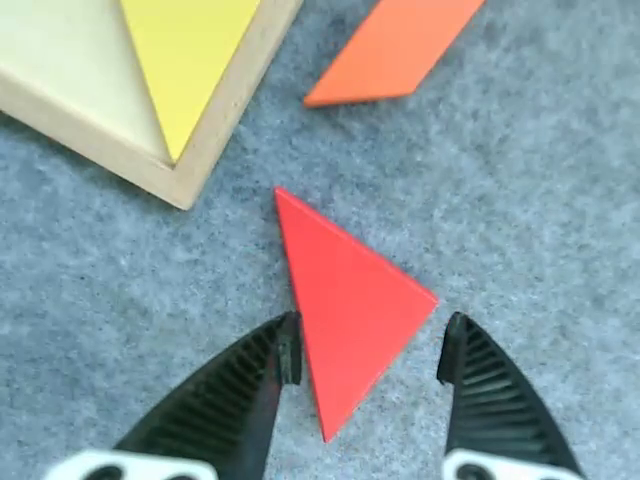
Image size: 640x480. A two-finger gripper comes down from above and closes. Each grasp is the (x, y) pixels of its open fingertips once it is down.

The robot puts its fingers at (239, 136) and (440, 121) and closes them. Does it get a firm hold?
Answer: No

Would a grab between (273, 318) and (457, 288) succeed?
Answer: Yes

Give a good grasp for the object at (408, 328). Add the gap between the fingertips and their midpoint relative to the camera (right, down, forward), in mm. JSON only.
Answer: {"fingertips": [[270, 319], [460, 286]], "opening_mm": 68, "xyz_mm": [12, 22, 160]}

